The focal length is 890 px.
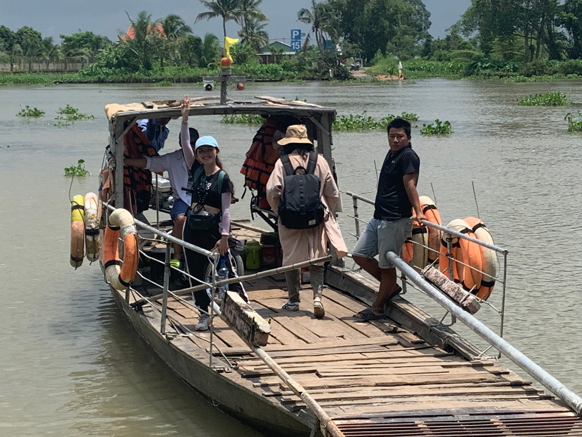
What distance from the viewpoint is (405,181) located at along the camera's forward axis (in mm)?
6809

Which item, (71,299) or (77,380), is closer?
(77,380)

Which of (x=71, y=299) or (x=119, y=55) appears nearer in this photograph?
(x=71, y=299)

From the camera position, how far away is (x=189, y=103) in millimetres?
7922

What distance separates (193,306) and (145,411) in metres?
1.08

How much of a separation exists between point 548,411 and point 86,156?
64.7ft

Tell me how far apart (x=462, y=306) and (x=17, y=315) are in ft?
17.4

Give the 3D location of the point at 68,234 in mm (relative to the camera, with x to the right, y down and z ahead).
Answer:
(-3380, 235, 13531)

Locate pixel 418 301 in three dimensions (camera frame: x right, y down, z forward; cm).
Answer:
(139, 91, 973)

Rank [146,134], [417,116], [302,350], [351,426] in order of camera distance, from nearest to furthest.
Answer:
[351,426]
[302,350]
[146,134]
[417,116]

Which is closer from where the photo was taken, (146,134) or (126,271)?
(126,271)

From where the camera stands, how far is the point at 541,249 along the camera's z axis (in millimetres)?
11852

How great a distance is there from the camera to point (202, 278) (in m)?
7.09

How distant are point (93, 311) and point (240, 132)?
65.8ft

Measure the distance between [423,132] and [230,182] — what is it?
20.6 m

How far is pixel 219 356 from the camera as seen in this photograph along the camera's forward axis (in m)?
6.31

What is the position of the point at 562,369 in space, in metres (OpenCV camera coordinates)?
(2.36, 1.32, 7.76)

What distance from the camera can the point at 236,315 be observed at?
5.81 meters

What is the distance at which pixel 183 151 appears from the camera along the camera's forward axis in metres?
7.79

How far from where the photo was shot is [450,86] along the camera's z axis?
202 feet

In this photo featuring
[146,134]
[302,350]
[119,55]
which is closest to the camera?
[302,350]

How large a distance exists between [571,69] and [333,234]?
66.4 m

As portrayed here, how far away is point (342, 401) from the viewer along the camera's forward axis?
17.3 feet
